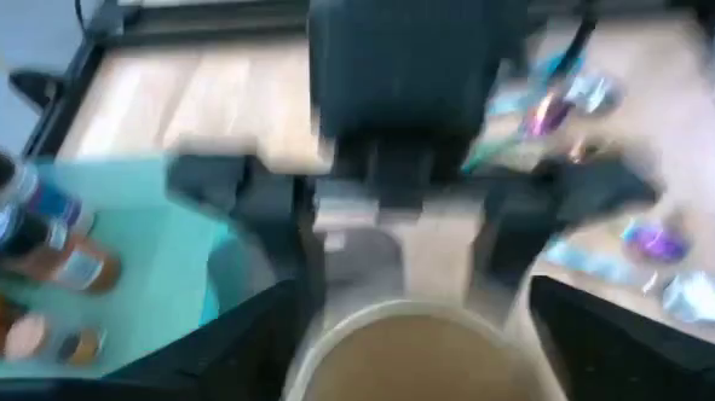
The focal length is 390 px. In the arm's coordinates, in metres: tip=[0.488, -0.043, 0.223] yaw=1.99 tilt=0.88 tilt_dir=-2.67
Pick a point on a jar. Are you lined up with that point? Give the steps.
Jar: at (35, 249)
Where the gripper would land if it went straight down: (408, 391)
Gap right in the picture ≈ -0.273 m
Gap up in the picture ≈ 0.091 m
Picture right, in the arm's axes = (cos(yaw), sin(yaw)) = (cos(1.99), sin(1.99)) = (-0.407, 0.913)
Picture up, in the arm's axes = (-sin(yaw), cos(yaw)) = (-0.913, -0.407)
Move = gap right × picture right + gap up × picture up = -0.273 × (-0.407, 0.913) + 0.091 × (-0.913, -0.407) = (0.028, -0.286) m
Goal = tip + move = (0.488, -0.043) + (0.028, -0.286) = (0.516, -0.329) m
Length of the move = √(0.028² + (-0.286)²) = 0.287 m
Lined up (within 0.02 m)? 0.287 ≥ 0.02, so no
